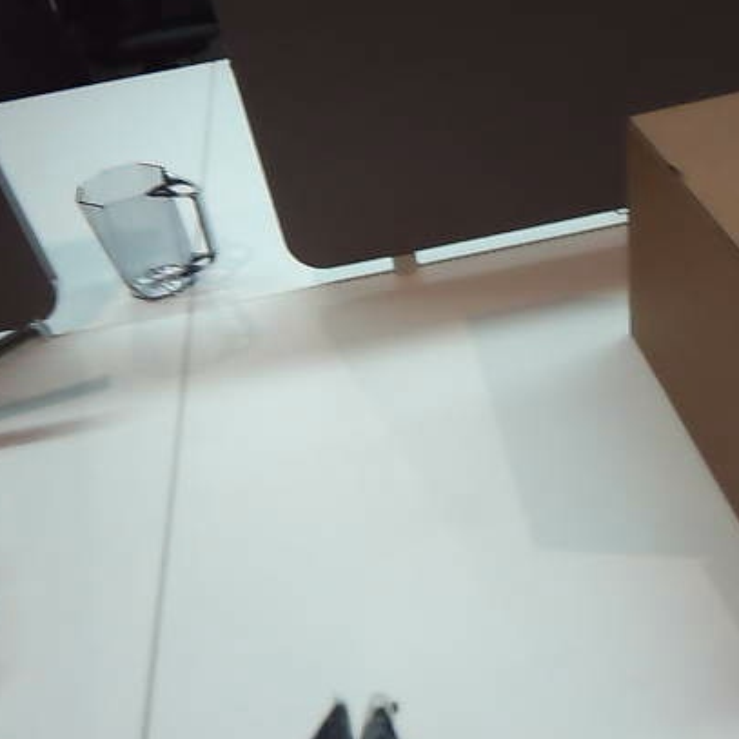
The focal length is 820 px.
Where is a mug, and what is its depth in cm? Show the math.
Location: (147, 231)
Opposite edges: (119, 166), (189, 284)
Size in pixels = √((189 - 119)² + (284 - 166)²) = 137 px
True size ≈ 12.2 cm
Distance = focal length × true size / size in pixels = 820 × 12.2 / 137 = 73.0 cm
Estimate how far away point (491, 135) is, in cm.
68.1
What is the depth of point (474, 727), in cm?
42.3
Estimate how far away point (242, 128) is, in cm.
110.4
